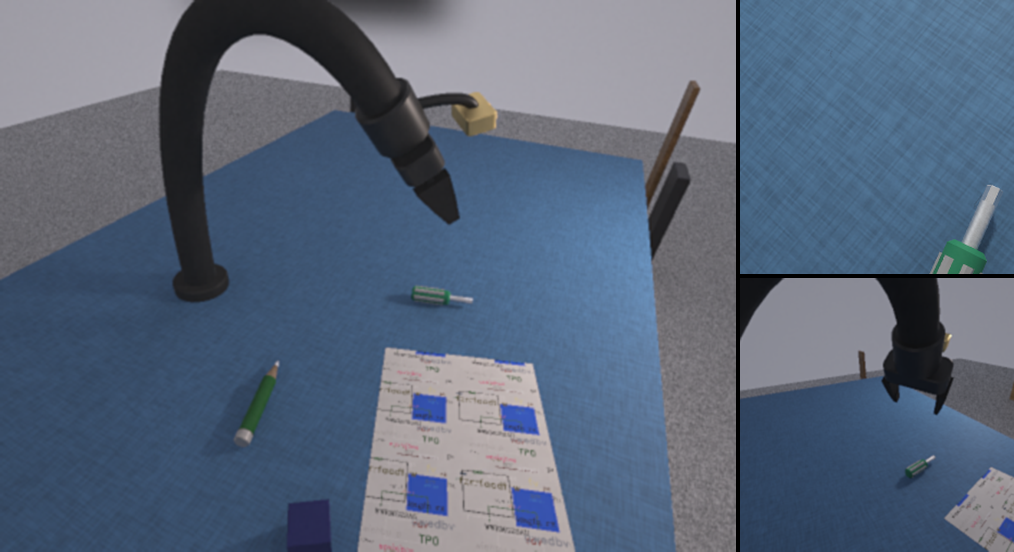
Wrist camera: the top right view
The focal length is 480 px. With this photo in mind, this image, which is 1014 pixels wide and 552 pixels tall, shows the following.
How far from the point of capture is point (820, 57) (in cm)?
33.3

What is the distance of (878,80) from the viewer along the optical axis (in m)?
0.321

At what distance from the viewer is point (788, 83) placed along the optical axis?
332mm

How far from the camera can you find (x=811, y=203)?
30.8 cm

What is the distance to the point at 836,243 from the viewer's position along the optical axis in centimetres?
29.9

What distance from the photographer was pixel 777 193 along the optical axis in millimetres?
314

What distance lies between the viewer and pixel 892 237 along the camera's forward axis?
29.4 cm
